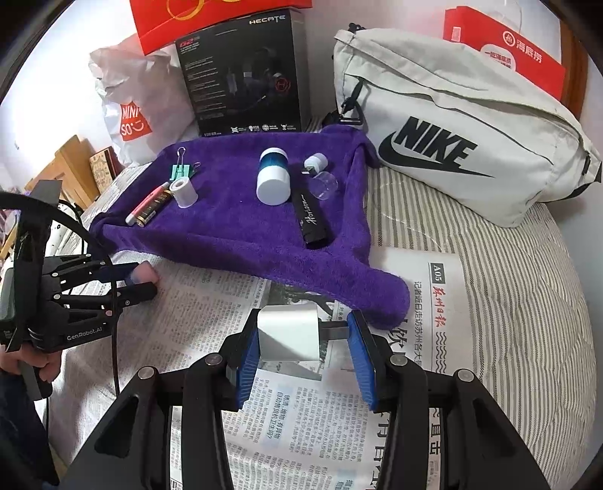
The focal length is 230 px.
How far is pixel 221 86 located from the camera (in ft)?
0.976

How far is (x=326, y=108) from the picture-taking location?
1.294ft

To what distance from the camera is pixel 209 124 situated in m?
0.365

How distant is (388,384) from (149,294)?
0.709 ft

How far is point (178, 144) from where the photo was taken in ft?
1.079

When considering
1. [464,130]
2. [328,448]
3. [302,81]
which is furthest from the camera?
[302,81]

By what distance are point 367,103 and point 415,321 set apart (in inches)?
9.48

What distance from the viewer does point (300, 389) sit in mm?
142

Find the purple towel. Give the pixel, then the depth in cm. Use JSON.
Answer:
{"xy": [241, 230], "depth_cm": 23.0}

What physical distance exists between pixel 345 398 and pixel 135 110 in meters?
0.497

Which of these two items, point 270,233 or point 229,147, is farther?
point 229,147

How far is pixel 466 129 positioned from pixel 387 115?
9.3 cm

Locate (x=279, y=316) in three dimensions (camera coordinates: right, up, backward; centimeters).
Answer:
(-1.2, -2.7, -10.3)

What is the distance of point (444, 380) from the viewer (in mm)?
66

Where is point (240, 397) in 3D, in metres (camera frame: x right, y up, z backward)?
(-0.023, -0.048, -0.066)

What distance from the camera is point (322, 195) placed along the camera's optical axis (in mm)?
243

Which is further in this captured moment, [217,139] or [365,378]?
[217,139]

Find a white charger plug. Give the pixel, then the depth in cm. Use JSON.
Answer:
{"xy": [288, 334], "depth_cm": 10.2}

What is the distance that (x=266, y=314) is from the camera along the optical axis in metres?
0.104
